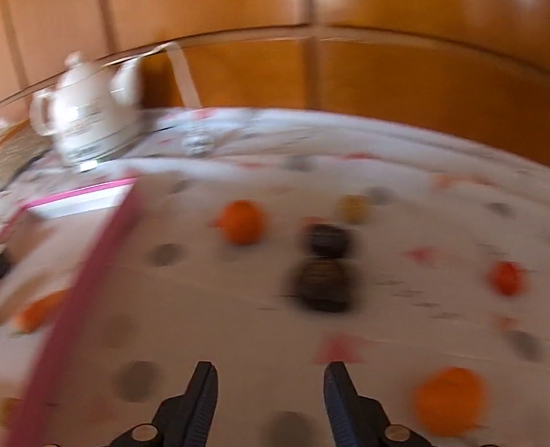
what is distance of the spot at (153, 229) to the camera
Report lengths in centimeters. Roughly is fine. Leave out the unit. 31
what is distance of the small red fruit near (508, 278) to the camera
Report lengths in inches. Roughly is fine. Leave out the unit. 9
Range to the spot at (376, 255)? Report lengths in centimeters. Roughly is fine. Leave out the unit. 27
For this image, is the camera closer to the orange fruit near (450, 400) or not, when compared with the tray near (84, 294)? yes
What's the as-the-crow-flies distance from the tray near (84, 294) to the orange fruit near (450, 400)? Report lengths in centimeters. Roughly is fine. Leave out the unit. 27
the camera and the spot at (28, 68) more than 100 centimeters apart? no
